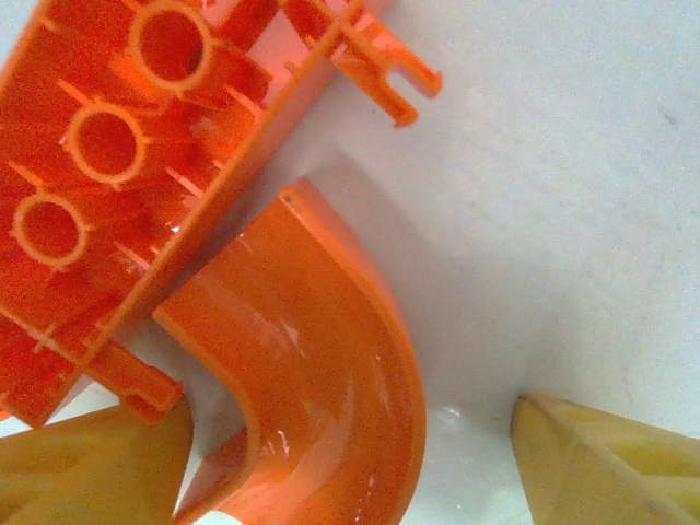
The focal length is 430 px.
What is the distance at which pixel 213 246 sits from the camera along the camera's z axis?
8.6 cm

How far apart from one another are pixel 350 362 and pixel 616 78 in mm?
70

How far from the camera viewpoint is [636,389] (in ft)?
0.298

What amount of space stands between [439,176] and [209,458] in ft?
0.252

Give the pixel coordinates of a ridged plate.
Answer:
(120, 186)

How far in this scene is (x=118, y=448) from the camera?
6.7 centimetres

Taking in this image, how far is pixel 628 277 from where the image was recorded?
0.084 metres

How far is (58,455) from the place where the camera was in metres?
0.071

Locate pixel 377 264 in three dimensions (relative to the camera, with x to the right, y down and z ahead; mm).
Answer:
(6, 0, 85)

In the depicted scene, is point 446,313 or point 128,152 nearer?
point 128,152

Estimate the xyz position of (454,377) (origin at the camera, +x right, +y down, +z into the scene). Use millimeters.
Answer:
(23, 25, 92)

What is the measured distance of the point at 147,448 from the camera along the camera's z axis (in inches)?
2.91

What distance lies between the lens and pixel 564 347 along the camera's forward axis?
89 mm

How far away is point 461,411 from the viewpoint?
0.094 metres

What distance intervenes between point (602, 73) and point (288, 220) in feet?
0.199

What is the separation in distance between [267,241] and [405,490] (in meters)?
0.051
